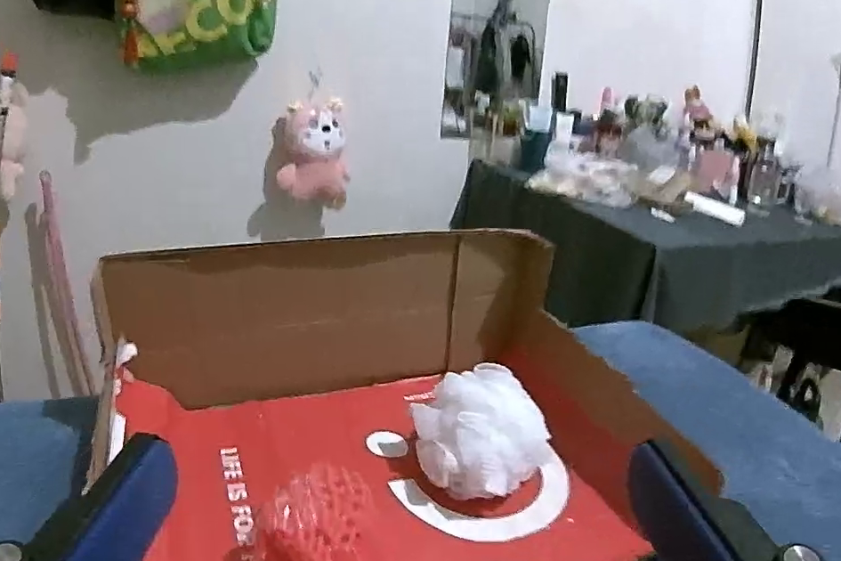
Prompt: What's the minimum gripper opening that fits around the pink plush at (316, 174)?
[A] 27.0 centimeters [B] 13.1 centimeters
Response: B

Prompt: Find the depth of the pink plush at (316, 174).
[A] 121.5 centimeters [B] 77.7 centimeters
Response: A

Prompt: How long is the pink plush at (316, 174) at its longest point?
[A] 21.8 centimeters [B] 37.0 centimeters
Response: A

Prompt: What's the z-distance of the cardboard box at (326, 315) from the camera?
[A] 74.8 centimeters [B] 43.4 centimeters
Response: B

